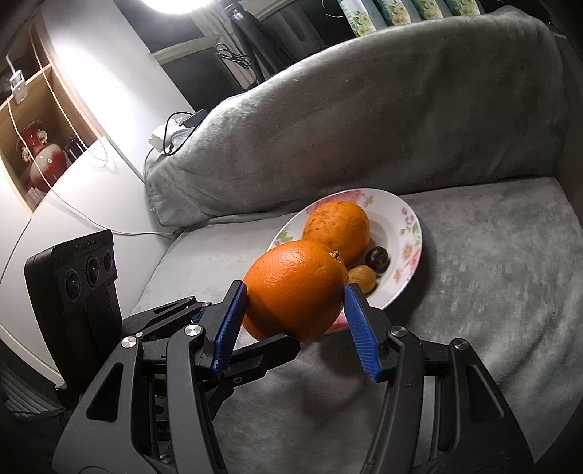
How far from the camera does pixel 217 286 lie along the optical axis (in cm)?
33.9

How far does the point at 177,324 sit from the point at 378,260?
182mm

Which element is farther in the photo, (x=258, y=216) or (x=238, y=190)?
(x=258, y=216)

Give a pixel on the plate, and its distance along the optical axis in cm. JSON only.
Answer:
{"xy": [409, 233], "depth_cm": 19.0}

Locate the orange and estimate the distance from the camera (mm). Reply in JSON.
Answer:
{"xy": [295, 287], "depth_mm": 112}

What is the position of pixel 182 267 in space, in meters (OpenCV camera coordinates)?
(-0.246, 0.084, 0.452)

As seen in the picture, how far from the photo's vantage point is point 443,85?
144 mm

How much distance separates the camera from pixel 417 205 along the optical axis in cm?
23.4

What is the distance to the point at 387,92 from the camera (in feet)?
0.582

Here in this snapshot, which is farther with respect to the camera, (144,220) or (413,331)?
(144,220)

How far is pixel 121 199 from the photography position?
1.568 feet

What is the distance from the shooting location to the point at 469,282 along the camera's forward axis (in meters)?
0.145

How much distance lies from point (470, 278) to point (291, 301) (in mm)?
160

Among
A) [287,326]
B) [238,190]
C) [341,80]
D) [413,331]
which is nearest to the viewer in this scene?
[287,326]

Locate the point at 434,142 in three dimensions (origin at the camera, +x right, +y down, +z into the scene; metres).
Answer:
(0.153, -0.095, 0.194)

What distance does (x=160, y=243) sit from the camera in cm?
57.3

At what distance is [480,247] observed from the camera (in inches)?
6.15

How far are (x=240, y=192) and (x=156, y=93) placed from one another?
0.551 m

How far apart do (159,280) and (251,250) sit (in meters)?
0.316
